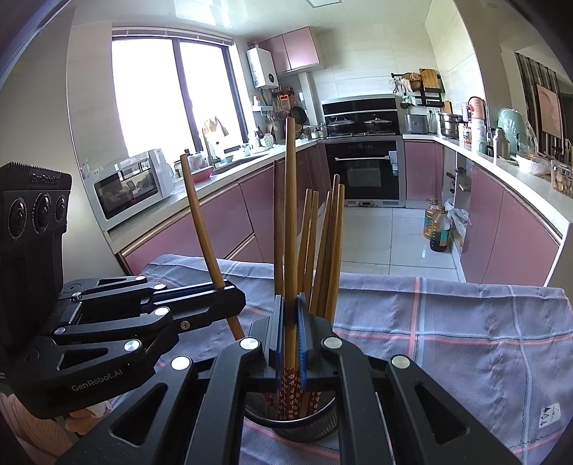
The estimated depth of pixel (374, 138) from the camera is 1.91m.
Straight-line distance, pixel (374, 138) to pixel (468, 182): 1.13m.
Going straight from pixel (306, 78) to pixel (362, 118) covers 0.91m.
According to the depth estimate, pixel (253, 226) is 1.31m from the camera.
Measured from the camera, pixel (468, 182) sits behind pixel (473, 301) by 0.84m.
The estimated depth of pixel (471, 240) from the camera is 0.99m.
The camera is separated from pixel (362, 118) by 2.08m.
